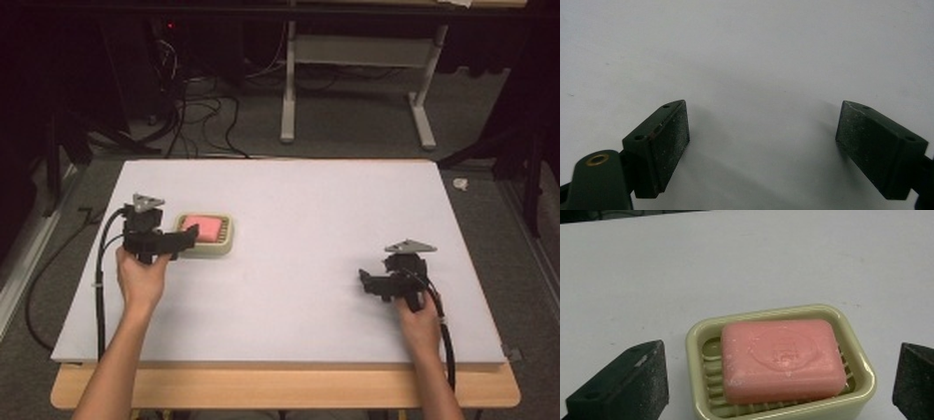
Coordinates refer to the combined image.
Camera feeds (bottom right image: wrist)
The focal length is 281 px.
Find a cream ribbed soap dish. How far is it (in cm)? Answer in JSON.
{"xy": [701, 336], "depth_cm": 20.1}
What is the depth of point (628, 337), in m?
0.229
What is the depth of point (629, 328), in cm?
23.4
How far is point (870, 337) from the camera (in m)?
0.246
